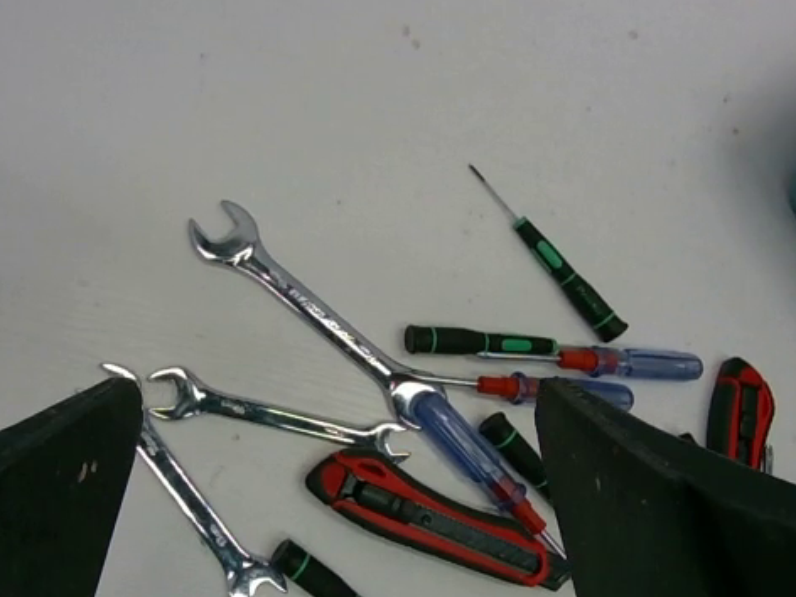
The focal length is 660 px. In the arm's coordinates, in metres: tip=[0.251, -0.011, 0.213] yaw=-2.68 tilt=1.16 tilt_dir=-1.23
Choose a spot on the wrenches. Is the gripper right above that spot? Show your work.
Wrenches: at (297, 419)
Going straight down, the gripper lands at: (250, 449)
Offset right in the image ≈ 0.026 m
Offset up in the image ≈ 0.016 m
Image right, in the arm's axes = (cos(yaw), sin(yaw)) = (cos(-2.68), sin(-2.68)) = (-0.895, -0.445)
Image up, in the arm's axes = (-sin(yaw), cos(yaw)) = (0.445, -0.895)
Move = offset right × image right + offset up × image up = 0.026 × (-0.895, -0.445) + 0.016 × (0.445, -0.895) = (-0.016, -0.026) m
Target = tip + move = (0.251, -0.011) + (-0.016, -0.026) = (0.235, -0.037) m
Length of the move = √((-0.016)² + (-0.026)²) = 0.031 m
Lined up (within 0.02 m)? 0.031 ≥ 0.02, so no
